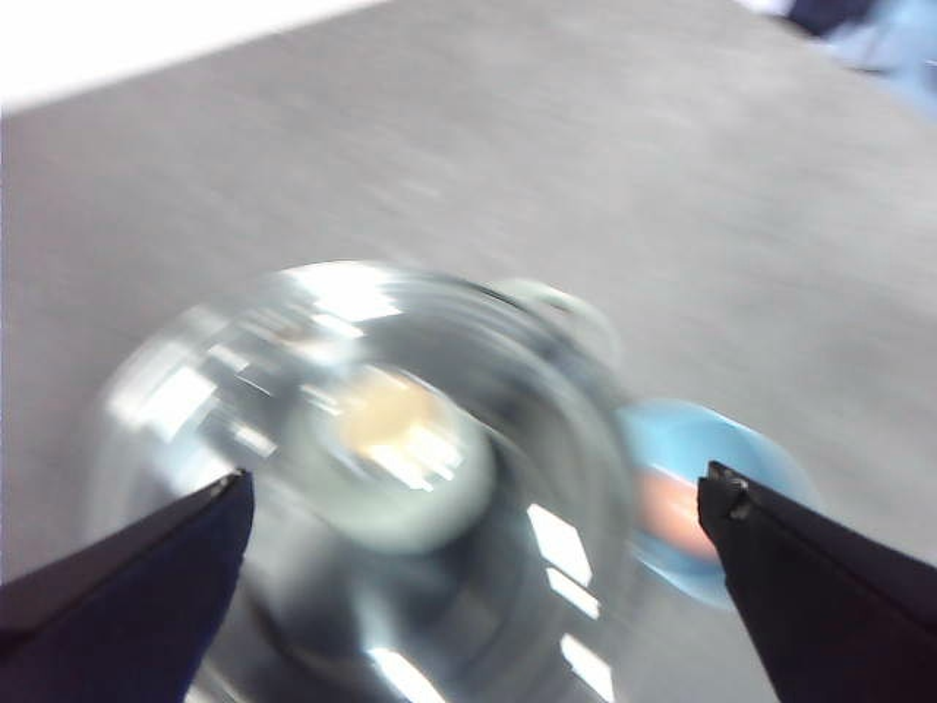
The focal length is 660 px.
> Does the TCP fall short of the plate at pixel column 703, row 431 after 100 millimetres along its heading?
yes
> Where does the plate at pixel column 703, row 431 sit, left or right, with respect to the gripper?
right
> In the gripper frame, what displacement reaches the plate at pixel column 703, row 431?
140 millimetres to the right, 123 millimetres down and 271 millimetres forward
